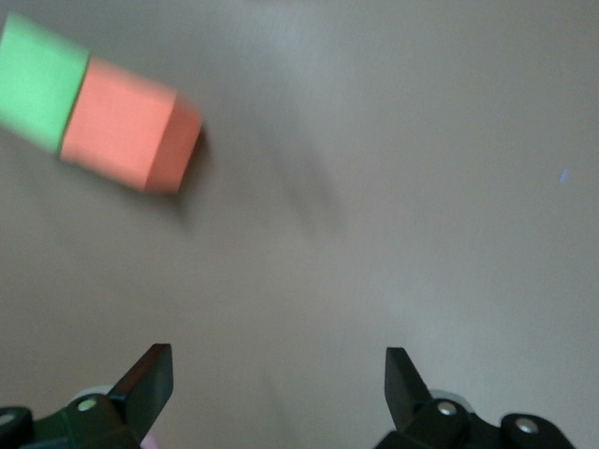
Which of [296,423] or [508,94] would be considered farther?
[296,423]

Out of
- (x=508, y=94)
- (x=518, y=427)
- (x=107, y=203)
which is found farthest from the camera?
(x=107, y=203)

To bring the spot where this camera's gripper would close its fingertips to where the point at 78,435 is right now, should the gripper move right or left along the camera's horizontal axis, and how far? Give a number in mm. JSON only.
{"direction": "left", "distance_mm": 44}

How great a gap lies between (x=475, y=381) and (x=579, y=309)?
0.097 metres

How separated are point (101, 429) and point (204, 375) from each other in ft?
0.755

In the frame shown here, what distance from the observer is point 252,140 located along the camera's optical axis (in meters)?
0.286

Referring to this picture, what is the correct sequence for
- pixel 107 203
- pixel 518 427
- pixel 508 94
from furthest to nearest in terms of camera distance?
pixel 107 203, pixel 508 94, pixel 518 427

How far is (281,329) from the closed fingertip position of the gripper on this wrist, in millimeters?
134

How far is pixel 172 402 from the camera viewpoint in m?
0.309

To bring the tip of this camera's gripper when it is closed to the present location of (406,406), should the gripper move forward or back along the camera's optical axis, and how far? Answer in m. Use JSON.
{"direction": "back", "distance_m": 0.045}

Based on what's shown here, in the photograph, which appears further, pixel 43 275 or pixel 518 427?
pixel 43 275

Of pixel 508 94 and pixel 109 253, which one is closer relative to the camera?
pixel 508 94

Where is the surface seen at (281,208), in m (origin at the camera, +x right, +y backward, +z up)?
(-0.017, -0.289, 0.016)

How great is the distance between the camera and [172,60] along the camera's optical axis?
0.939 feet

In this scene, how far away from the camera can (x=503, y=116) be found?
0.890ft

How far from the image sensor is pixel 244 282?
29.6cm

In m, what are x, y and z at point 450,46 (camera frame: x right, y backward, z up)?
(0.111, -0.270, 0.137)

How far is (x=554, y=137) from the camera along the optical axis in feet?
0.885

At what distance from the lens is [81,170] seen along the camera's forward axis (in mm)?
298

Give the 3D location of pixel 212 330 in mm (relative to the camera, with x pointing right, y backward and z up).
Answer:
(-74, -301, -85)

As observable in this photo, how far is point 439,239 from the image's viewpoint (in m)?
0.282

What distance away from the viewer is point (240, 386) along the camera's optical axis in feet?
0.994

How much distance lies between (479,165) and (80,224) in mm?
326

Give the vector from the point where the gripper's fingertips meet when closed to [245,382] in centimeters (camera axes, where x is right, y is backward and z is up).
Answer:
(-3.7, -13.8, -6.6)

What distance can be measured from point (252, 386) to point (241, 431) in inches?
1.65

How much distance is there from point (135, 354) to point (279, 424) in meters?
0.136

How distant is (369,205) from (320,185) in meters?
0.041
